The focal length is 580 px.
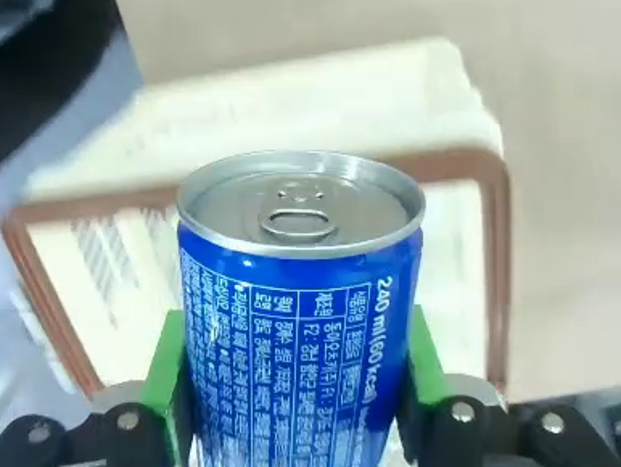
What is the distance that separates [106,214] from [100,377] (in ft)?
0.43

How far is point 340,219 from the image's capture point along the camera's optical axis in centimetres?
11.3

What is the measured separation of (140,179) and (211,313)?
16.3 centimetres

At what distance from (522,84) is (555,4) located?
6.5cm

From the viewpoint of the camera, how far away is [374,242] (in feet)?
0.35

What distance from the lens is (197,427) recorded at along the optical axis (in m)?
0.13

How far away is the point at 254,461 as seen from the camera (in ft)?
0.39

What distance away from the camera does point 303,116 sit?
309 millimetres

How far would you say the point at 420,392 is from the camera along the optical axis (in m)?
0.12

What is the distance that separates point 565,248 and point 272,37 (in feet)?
0.98

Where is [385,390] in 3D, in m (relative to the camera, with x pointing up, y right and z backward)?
(-0.033, 0.016, -0.120)

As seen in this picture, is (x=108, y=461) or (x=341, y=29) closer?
(x=108, y=461)

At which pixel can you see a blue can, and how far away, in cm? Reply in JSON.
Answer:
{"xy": [296, 338], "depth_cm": 10.8}

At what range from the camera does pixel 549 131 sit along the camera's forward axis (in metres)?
0.42

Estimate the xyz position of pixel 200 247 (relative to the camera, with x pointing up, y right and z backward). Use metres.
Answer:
(-0.003, -0.021, -0.108)

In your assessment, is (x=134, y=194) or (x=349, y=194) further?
(x=134, y=194)

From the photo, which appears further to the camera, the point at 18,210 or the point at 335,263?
the point at 18,210

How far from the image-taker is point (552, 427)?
0.10m
